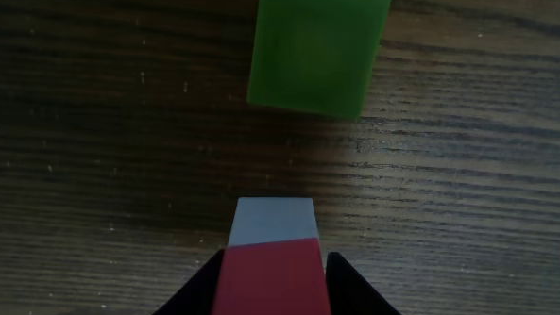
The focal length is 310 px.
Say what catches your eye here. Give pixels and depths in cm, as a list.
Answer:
- red cube [269, 289]: 6.7 cm

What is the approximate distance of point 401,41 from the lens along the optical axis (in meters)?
0.09

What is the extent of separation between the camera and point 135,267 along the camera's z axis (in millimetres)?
118

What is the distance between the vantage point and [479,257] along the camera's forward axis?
0.12 metres

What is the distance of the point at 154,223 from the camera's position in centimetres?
11.0

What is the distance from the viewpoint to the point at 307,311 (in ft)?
0.21

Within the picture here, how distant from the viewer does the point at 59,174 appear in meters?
0.10

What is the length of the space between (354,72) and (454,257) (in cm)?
9.4

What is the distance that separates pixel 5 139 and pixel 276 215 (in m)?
0.09

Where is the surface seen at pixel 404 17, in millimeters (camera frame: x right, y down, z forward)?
(34, -39, 85)

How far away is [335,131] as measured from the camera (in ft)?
0.32

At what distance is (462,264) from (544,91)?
6.7cm

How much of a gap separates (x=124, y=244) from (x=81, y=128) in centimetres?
4.6

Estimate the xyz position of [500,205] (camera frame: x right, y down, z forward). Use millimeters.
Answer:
(78, 17, 108)

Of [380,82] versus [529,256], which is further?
[529,256]

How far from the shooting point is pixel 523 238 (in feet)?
0.37

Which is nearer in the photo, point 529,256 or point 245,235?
point 245,235
